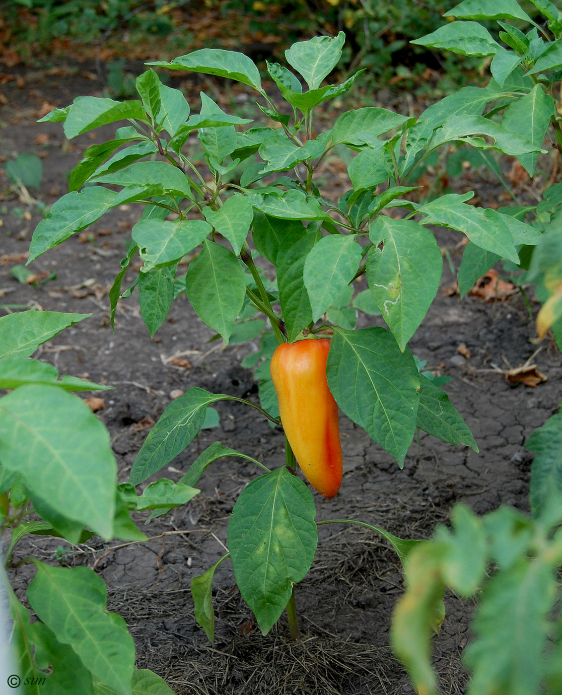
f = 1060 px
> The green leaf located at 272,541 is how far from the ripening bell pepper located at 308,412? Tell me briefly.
Roughly 10.0 centimeters.
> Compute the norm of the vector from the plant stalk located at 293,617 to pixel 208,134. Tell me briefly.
39.9 centimeters or so.
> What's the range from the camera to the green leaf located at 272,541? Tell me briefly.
78.2 centimeters or so.
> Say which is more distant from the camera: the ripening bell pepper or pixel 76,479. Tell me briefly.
The ripening bell pepper, by depth.
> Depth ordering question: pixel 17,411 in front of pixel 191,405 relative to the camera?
yes
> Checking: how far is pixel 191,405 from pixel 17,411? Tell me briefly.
About 26.2 centimeters, straight-line.
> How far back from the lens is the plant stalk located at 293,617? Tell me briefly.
The plant stalk located at 293,617 sits about 87.6 centimeters away.
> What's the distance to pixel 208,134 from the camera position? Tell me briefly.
Its depth is about 76.2 centimeters.
